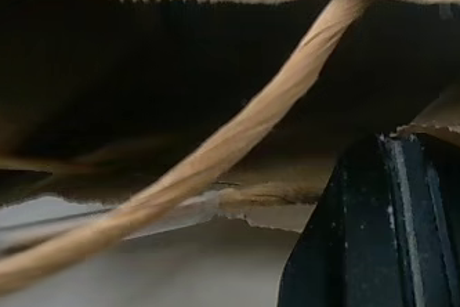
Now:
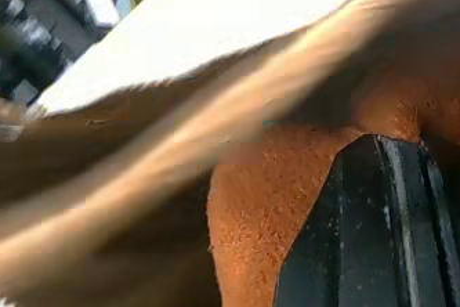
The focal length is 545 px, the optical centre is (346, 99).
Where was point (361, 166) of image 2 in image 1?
on the gripper
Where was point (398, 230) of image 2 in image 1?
on the gripper
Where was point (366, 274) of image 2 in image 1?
on the gripper
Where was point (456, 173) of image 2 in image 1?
on the gripper
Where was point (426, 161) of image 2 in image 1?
on the gripper
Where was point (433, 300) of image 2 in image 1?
on the gripper
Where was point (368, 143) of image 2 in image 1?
on the gripper
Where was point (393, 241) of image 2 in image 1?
on the gripper
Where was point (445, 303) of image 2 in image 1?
on the gripper
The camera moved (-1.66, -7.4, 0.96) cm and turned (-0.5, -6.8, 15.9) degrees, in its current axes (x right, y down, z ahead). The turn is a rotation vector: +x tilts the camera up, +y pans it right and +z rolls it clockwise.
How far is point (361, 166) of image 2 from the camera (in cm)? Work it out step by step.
Match in image 1: it moves with the camera, so can't triangulate
Depth ≈ 8.4 cm
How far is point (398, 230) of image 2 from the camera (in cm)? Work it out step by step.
Match in image 1: it moves with the camera, so can't triangulate
Depth ≈ 7.0 cm
